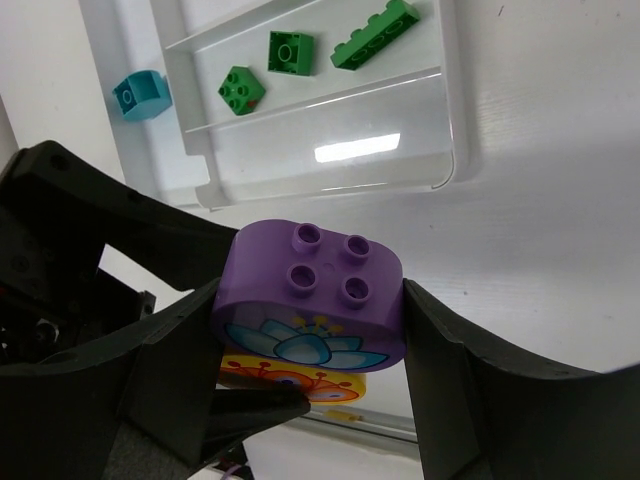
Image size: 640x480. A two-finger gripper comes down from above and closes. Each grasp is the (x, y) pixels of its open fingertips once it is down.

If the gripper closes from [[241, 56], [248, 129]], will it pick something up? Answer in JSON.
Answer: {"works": true}

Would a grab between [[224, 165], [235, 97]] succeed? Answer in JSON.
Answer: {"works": false, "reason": "finger_hits_object"}

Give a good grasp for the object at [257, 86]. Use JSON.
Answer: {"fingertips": [[287, 87], [290, 126]]}

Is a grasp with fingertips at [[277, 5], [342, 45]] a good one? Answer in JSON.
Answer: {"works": false, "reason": "slips"}

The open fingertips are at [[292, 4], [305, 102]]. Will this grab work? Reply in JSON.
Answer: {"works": true}

